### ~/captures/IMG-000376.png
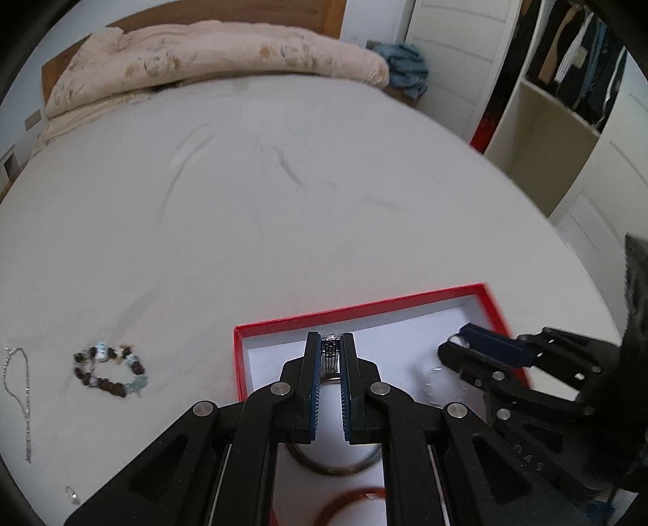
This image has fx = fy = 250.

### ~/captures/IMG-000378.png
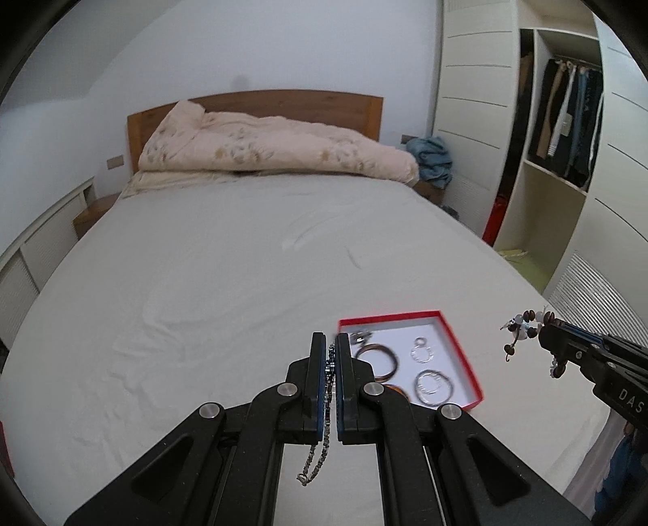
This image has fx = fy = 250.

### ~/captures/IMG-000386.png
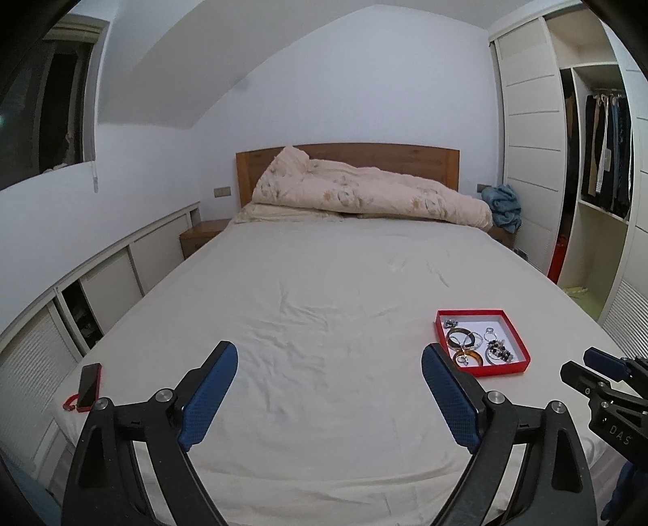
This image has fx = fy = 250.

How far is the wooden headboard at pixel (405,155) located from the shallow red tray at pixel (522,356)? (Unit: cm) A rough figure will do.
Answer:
172 cm
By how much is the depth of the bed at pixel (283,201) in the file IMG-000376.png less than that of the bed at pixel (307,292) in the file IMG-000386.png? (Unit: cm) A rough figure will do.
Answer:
51 cm
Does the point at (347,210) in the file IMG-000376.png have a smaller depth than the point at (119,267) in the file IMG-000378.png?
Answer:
Yes
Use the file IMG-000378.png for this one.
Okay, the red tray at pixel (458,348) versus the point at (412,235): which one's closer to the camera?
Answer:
The red tray at pixel (458,348)
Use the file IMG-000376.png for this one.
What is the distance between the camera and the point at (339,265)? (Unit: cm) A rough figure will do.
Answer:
23 cm
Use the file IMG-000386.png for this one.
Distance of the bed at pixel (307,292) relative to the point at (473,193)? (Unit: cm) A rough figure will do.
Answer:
188 cm
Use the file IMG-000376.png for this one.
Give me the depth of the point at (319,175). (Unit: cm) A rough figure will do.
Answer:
32 cm
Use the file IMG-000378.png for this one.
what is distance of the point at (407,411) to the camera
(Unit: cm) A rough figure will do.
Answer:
7 cm
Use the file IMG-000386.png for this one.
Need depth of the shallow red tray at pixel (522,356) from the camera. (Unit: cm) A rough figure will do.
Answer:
42 cm
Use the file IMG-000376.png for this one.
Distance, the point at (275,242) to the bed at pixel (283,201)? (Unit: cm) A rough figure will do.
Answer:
7 cm
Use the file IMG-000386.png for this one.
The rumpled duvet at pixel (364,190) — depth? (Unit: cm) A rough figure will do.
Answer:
151 cm
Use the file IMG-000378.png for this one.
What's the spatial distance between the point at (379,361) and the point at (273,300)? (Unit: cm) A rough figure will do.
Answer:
24 cm
